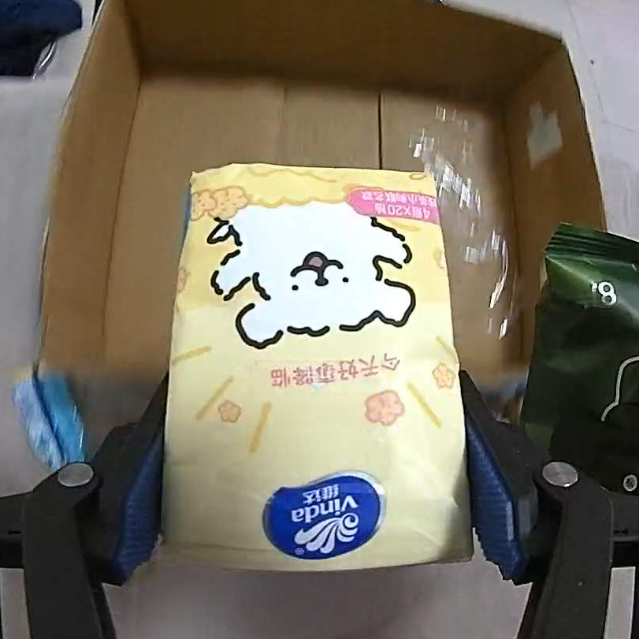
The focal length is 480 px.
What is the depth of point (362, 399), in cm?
8.2
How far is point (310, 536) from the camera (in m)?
0.074
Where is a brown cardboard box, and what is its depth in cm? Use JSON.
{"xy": [198, 72], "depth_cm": 35.8}
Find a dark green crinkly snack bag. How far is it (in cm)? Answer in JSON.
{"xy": [614, 297], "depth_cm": 11.6}
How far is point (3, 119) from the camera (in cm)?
32.6
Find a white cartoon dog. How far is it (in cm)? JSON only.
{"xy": [312, 261], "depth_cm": 9.3}
